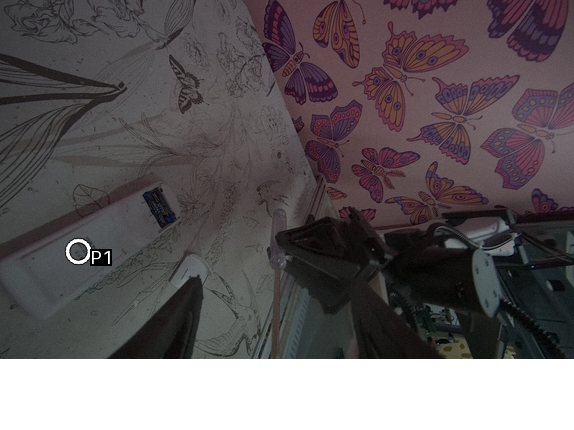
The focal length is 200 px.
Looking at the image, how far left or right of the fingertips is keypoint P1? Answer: left by 0.179 meters
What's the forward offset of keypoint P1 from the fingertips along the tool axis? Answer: about 0.077 meters
